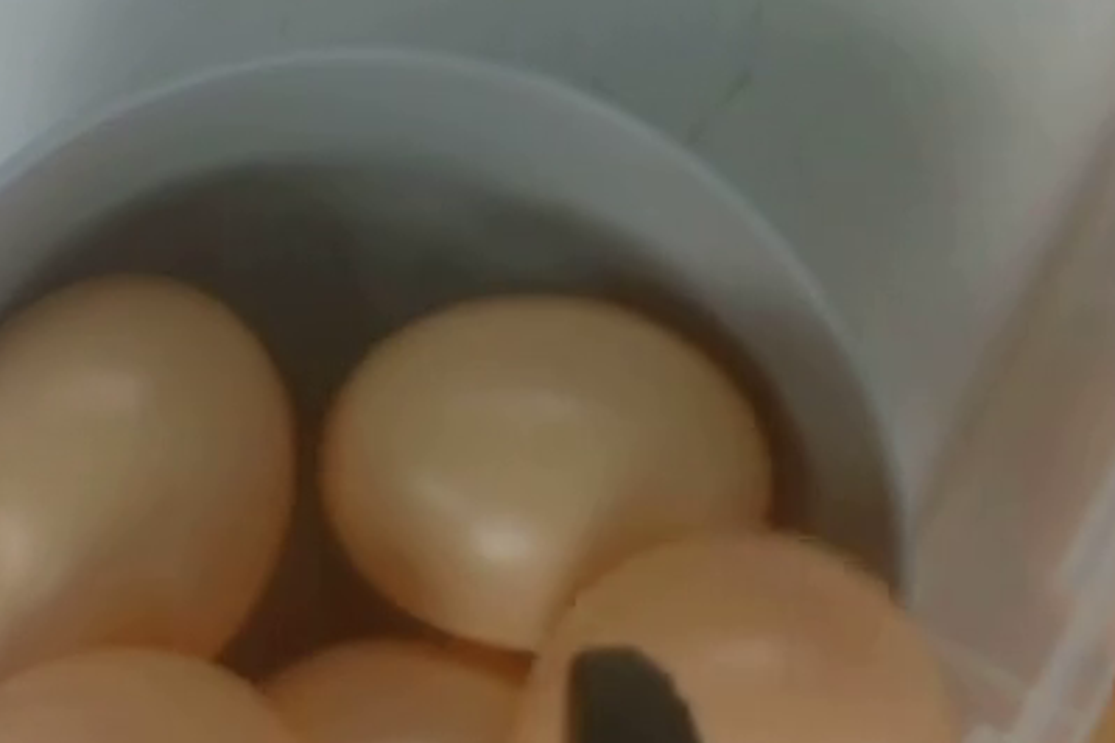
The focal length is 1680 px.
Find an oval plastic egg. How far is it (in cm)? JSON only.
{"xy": [515, 442], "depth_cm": 19.0}
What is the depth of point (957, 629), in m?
0.216
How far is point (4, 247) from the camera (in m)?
0.191
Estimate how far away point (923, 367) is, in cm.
24.2
